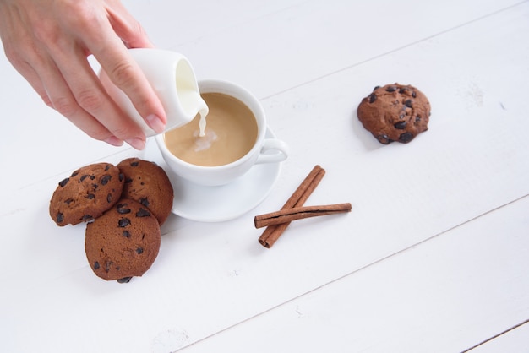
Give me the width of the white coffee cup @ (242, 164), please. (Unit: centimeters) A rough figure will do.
About 10 cm
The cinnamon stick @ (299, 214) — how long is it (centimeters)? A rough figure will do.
About 9 cm
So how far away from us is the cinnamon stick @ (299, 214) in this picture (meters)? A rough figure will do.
About 0.67 m
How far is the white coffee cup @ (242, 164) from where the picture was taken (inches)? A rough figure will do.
About 25 in
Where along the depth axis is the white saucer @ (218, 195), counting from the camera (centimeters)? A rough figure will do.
About 67 cm
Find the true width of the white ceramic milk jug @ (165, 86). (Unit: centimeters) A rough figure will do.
About 7 cm
